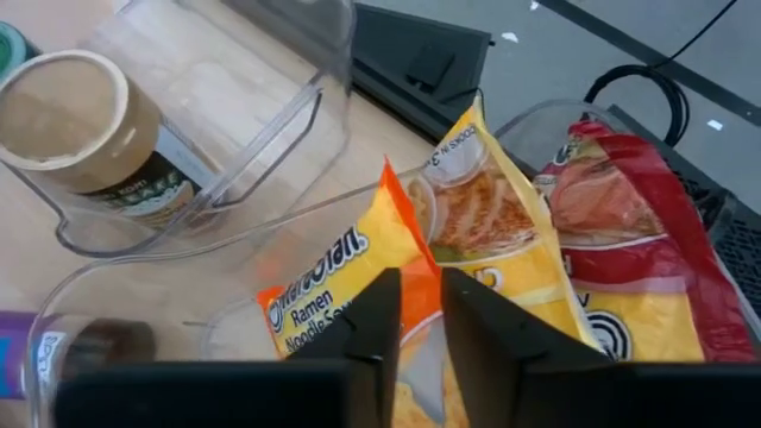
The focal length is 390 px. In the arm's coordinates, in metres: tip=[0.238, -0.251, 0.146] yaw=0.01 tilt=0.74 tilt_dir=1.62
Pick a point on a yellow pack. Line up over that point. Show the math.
Yellow pack: pixel (500, 238)
Spot straight below the gripper: (414, 302)
Gap right in the picture ≈ 0.034 m
Gap up in the picture ≈ 0.025 m
Picture right, in the arm's axes = (cos(yaw), sin(yaw)) = (cos(0.01), sin(0.01)) = (1.000, 0.010)
Picture up, in the arm's axes = (-sin(yaw), cos(yaw)) = (-0.010, 1.000)
Move = gap right * picture right + gap up * picture up = 0.034 * (1.000, 0.010) + 0.025 * (-0.010, 1.000) = (0.034, 0.025) m
New position = tip + move = (0.238, -0.251) + (0.034, 0.025) = (0.272, -0.226) m
Length of the move = sqrt(0.034^2 + 0.025^2) = 0.042 m
Lined up already (within 0.02 m)? 0.042 >= 0.02, so no
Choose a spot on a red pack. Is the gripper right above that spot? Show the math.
Red pack: pixel (618, 214)
Spot straight below the gripper: (414, 302)
Gap right in the picture ≈ 0.076 m
Gap up in the picture ≈ 0.031 m
Picture right, in the arm's axes = (cos(yaw), sin(yaw)) = (cos(0.01), sin(0.01)) = (1.000, 0.010)
Picture up, in the arm's axes = (-sin(yaw), cos(yaw)) = (-0.010, 1.000)
Move = gap right * picture right + gap up * picture up = 0.076 * (1.000, 0.010) + 0.031 * (-0.010, 1.000) = (0.076, 0.032) m
New position = tip + move = (0.238, -0.251) + (0.076, 0.032) = (0.314, -0.219) m
Length of the move = sqrt(0.076^2 + 0.032^2) = 0.082 m
Lined up (within 0.02 m)? 0.082 >= 0.02, so no
